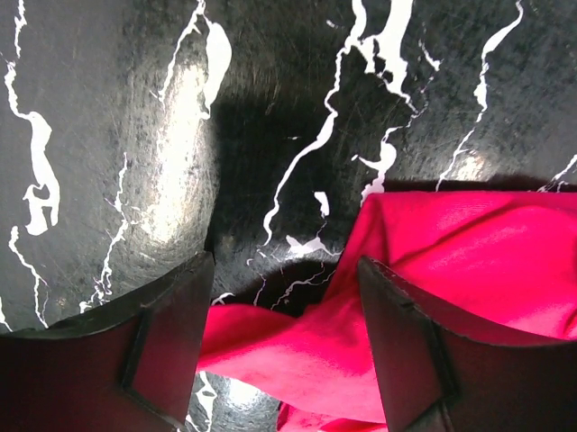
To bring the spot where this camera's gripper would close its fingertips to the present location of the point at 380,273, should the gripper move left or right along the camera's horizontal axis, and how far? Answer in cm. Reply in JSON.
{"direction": "right", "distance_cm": 3.3}

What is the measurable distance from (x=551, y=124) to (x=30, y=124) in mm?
190

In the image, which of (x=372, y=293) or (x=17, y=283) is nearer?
(x=372, y=293)

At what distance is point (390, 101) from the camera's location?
0.12 meters

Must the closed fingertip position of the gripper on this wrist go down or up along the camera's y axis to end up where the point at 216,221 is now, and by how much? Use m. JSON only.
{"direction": "up", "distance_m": 0.018}

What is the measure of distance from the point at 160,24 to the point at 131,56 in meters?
0.01

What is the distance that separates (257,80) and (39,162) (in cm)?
8.9

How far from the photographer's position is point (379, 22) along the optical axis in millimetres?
112

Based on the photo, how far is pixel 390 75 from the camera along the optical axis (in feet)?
0.39

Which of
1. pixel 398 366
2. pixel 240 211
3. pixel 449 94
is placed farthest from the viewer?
pixel 240 211

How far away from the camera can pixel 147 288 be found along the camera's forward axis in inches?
4.01

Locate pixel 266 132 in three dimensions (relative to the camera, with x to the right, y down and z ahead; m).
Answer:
(-0.009, -0.032, 0.128)

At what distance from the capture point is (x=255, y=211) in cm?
14.2

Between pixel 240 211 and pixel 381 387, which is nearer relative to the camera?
pixel 381 387

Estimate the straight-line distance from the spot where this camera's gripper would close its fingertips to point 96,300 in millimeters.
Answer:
91

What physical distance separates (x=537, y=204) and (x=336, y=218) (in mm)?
72

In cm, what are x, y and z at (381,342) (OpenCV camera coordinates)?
(2.9, 3.9, 11.1)

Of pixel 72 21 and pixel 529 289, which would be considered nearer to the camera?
pixel 72 21

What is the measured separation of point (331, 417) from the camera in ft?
0.58

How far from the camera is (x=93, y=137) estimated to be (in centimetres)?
12.9

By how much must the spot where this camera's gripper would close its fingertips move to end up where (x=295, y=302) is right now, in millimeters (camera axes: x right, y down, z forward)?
(4, 19, 13)

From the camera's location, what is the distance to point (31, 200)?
0.459 ft

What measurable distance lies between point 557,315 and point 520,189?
0.05 meters

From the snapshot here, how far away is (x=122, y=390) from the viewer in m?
0.07

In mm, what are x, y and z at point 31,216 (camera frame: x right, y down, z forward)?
(-107, -1, 143)

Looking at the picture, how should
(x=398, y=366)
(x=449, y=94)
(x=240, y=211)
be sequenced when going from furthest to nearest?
1. (x=240, y=211)
2. (x=449, y=94)
3. (x=398, y=366)
